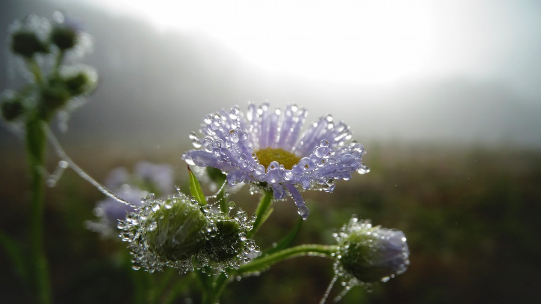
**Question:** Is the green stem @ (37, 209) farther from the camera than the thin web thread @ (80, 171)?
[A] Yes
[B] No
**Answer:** A

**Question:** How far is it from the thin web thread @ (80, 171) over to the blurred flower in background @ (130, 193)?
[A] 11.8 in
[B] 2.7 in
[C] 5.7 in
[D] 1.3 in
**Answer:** D

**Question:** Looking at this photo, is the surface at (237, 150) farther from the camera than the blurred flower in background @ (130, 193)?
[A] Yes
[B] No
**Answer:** B

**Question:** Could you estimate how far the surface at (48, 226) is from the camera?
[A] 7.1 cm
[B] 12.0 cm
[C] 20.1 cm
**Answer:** B

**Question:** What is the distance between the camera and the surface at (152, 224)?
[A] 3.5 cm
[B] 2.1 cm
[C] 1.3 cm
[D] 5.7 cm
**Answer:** A

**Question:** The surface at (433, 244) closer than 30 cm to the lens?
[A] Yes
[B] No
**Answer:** A

